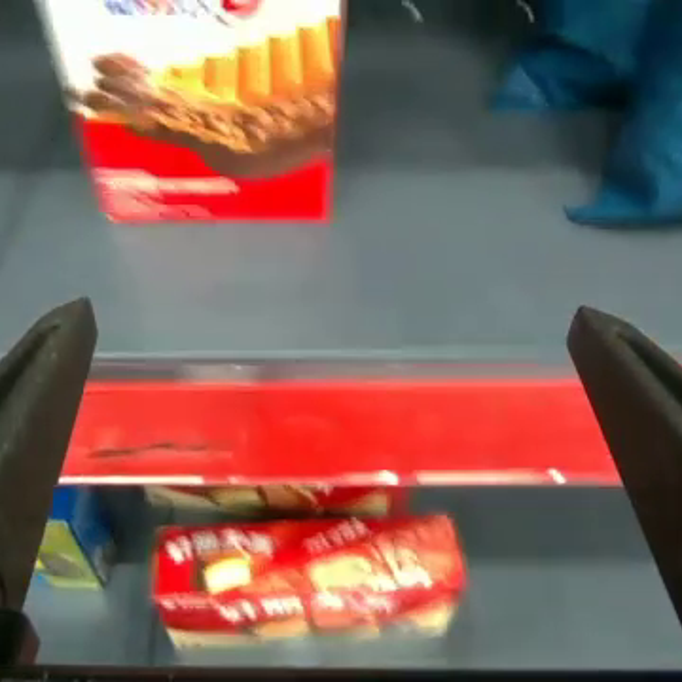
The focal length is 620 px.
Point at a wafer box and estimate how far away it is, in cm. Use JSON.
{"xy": [196, 76], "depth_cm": 22.6}
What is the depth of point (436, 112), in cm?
35.0
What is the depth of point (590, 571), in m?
0.589
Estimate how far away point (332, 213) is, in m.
0.283
